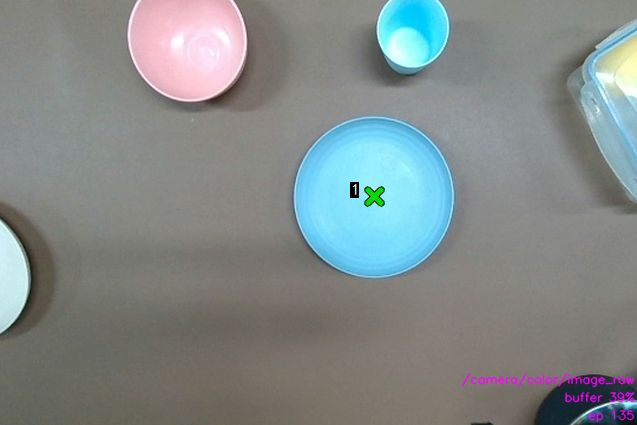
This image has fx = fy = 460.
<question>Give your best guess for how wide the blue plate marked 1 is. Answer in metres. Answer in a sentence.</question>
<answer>From the image, the width of the blue plate marked 1 is estimated at 0.205 m.</answer>
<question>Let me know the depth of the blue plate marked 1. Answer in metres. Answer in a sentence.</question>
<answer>In this image, the depth of the blue plate marked 1 is roughly 0.594 m.</answer>
